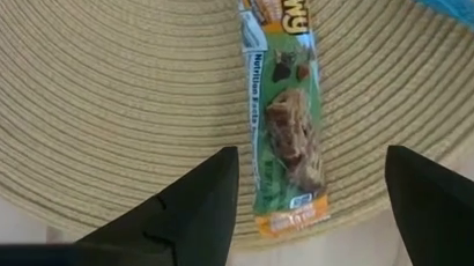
(1) In the frame, is the green-and-orange granola bar right or left of the jaws?
Solution: Left
(2) Would the fingertips go beyond being level with the green-and-orange granola bar if the gripper moved 70 mm the way it points?
Solution: Yep
